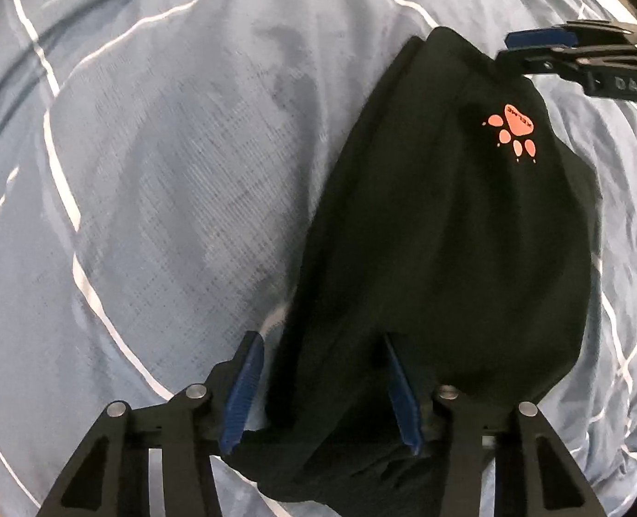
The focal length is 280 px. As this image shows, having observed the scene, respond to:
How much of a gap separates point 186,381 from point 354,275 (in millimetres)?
104

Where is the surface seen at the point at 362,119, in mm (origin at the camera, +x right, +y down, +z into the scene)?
(24, -78, 144)

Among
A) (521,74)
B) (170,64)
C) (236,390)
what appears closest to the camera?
(236,390)

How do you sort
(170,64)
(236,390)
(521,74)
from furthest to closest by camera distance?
(170,64), (521,74), (236,390)

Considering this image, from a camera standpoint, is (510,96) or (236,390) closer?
(236,390)

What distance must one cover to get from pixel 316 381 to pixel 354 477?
2.67 inches

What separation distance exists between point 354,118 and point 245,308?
4.69 inches

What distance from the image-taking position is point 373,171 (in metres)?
0.138

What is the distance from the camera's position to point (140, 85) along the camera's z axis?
14.3 centimetres

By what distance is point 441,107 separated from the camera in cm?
14.4

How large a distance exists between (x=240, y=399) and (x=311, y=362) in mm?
54

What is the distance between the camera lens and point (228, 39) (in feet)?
0.446

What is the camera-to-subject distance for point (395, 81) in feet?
0.484

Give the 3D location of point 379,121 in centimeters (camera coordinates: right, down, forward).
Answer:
(3.4, -7.6, 14.2)

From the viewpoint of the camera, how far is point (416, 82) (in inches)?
5.65

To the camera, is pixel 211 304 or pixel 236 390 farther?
pixel 211 304

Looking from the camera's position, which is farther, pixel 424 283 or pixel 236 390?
pixel 424 283

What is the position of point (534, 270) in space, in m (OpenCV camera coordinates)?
(0.132, 0.006, 0.137)

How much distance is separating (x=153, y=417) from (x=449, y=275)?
0.146 meters

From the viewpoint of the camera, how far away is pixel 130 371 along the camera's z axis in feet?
0.410

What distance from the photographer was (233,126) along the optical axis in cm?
13.2

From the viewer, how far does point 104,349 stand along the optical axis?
0.123 meters

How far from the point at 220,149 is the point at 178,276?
6.7 cm
